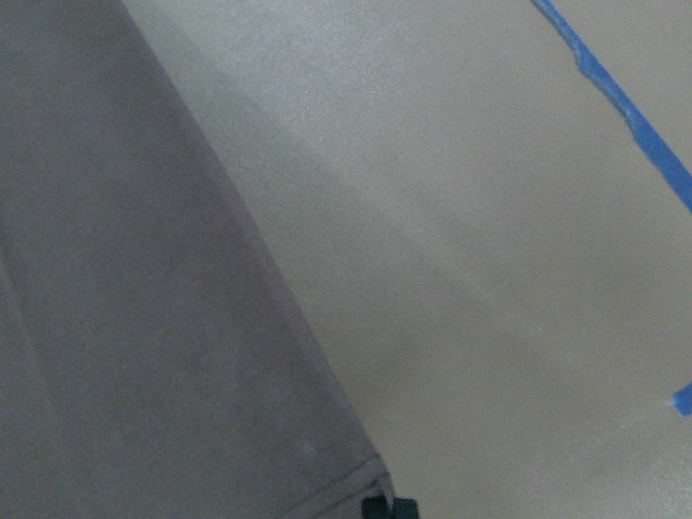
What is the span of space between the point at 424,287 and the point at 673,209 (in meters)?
0.114

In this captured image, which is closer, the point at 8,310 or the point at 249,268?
the point at 249,268

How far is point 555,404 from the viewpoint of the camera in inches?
8.45

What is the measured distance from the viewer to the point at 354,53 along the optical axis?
9.76 inches

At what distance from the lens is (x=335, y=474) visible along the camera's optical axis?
174mm

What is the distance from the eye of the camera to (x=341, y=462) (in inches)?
6.85

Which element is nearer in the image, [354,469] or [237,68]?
[354,469]

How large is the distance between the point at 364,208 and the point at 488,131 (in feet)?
0.223

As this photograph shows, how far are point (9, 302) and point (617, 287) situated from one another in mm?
267

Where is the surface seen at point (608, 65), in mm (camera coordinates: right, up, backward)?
(122, 90, -232)

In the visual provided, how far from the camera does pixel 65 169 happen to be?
8.88 inches

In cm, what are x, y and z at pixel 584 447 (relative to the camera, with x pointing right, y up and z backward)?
(10.0, -8.0, -21.1)

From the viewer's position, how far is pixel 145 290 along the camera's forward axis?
0.207 meters

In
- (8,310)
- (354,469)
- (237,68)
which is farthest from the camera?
(237,68)

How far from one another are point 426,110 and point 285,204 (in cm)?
8.1

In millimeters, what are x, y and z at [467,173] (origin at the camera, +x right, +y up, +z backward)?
(56, 39, -233)

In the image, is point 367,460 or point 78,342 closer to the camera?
point 367,460

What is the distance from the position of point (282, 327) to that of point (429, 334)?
7.1 centimetres

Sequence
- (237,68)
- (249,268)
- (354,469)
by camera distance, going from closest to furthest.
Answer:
1. (354,469)
2. (249,268)
3. (237,68)

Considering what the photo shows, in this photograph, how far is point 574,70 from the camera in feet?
0.767

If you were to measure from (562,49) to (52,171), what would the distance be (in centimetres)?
24.3

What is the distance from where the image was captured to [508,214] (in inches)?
8.97

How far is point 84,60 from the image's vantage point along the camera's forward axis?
0.769ft
